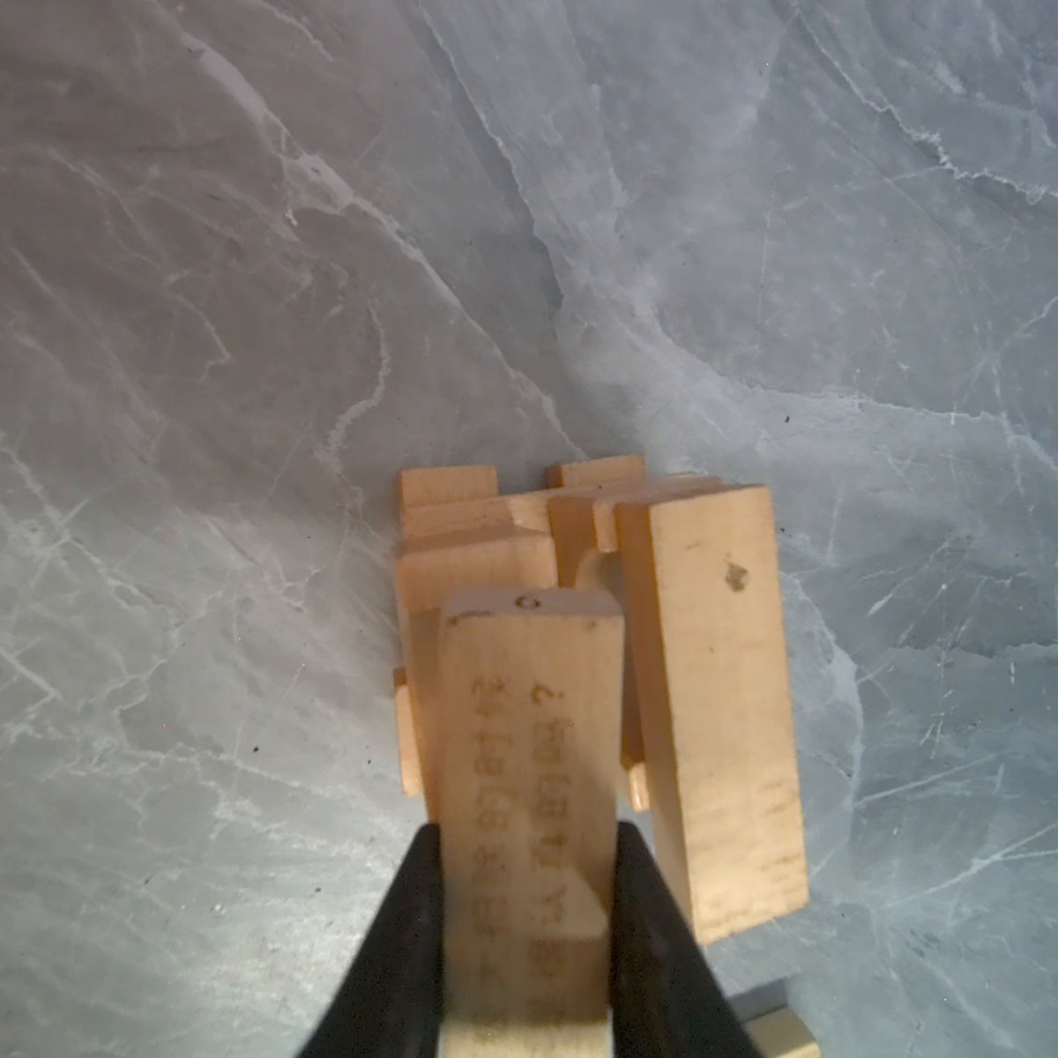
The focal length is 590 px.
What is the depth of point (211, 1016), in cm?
15.5
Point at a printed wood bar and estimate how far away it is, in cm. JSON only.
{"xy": [528, 648], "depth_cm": 7.9}
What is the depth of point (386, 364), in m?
0.160
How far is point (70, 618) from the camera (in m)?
0.143
